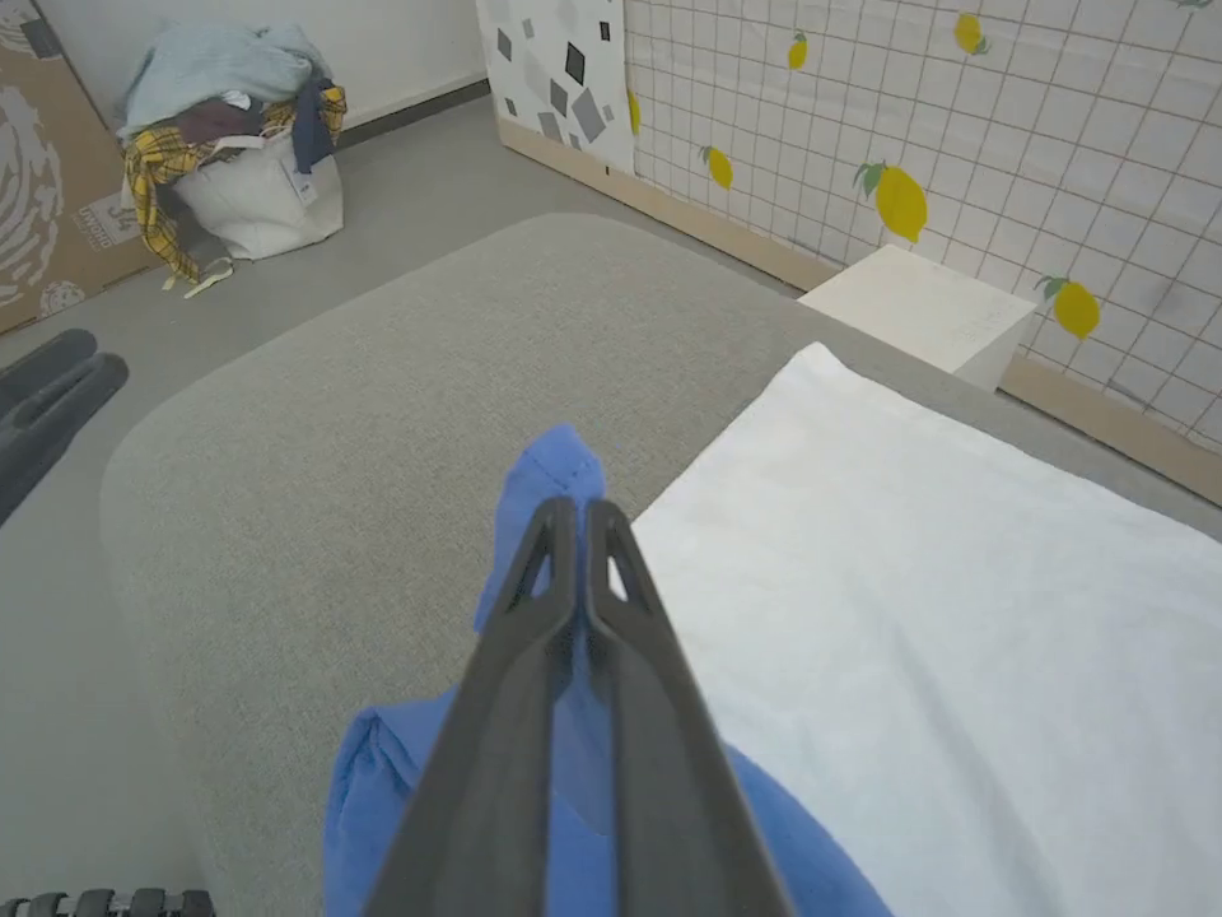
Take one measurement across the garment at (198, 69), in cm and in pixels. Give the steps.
True size ~ 39.1 cm
Opposite edges: (130, 87), (309, 42)
Size in the image = sqrt((309 - 130)**2 + (87 - 42)**2) = 185 px
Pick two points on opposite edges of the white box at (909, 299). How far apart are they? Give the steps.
True size ~ 23.5 cm
Opposite edges: (846, 269), (1014, 349)
Size in the image = sqrt((1014 - 846)**2 + (349 - 269)**2) = 186 px
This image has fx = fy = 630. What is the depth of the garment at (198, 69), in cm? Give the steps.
Distance from the camera = focal length * true size / size in the image = 630 * 39.1 / 185 = 133.2 cm
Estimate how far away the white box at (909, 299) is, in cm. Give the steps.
Distance from the camera = focal length * true size / size in the image = 630 * 23.5 / 186 = 79.6 cm
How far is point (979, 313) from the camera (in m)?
0.789
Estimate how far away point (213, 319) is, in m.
1.368
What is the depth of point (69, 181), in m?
1.349
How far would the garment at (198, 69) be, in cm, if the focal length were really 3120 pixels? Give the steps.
Distance from the camera = focal length * true size / size in the image = 3120 * 39.1 / 185 = 659.4 cm
